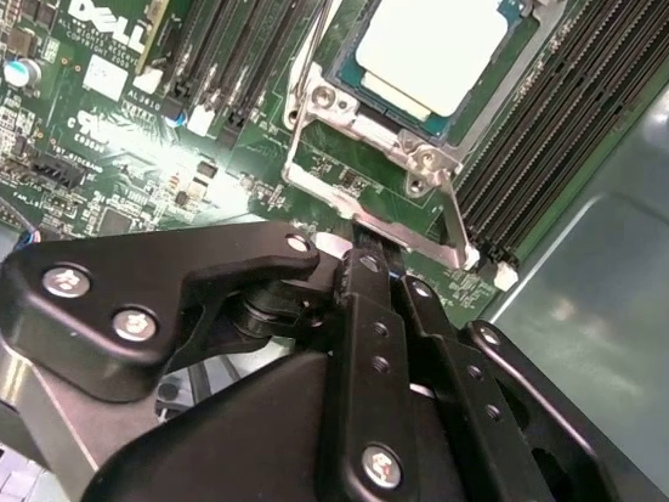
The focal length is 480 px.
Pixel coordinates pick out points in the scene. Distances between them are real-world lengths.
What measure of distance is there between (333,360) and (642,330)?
0.121 metres

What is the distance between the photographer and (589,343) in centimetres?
16.9

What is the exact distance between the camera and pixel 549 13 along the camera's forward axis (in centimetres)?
17.4

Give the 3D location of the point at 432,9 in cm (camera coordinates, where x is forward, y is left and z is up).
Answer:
(16.5, -3.4, 8.3)

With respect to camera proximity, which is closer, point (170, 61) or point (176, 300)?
point (176, 300)

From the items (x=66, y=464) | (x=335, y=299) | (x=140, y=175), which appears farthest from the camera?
(x=140, y=175)

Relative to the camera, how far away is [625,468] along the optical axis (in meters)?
0.093

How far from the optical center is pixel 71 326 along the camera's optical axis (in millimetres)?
64

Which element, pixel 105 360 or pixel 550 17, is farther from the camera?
pixel 550 17

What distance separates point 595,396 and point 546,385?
0.063 meters

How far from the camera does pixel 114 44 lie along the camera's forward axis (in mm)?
170

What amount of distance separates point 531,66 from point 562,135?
0.101 ft

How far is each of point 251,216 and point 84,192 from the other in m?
0.068

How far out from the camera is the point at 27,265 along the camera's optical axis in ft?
0.225

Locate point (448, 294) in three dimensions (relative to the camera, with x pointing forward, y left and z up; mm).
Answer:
(224, -53, -20)

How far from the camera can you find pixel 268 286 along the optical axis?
0.107 metres

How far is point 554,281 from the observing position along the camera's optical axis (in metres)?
0.200

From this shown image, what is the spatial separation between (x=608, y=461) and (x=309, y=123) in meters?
0.145

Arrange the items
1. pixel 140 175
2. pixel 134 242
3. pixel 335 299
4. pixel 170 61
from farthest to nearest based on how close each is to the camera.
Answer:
pixel 140 175, pixel 170 61, pixel 335 299, pixel 134 242

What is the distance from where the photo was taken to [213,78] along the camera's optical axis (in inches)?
6.84

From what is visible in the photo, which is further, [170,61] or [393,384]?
[170,61]

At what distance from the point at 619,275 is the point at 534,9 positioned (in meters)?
0.100

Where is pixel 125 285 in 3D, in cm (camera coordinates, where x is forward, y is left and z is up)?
(7.5, 3.3, -0.5)
